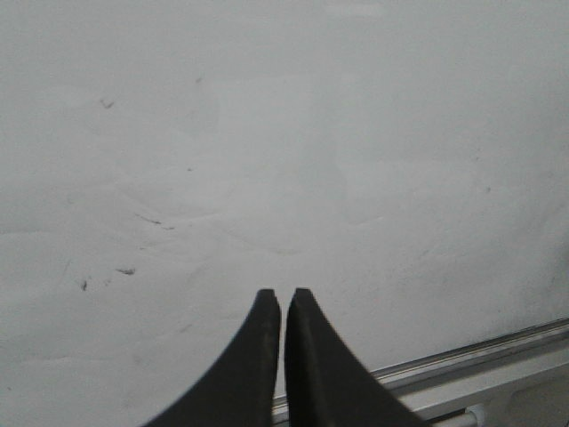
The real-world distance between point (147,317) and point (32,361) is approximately 5.1 centimetres.
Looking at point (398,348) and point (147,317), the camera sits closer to point (147,317).
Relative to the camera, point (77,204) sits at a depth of 16.3 centimetres.
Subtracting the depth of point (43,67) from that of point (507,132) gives 6.5 centimetres.
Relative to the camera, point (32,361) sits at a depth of 19.2 centimetres.
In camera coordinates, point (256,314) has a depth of 9.6 centimetres.
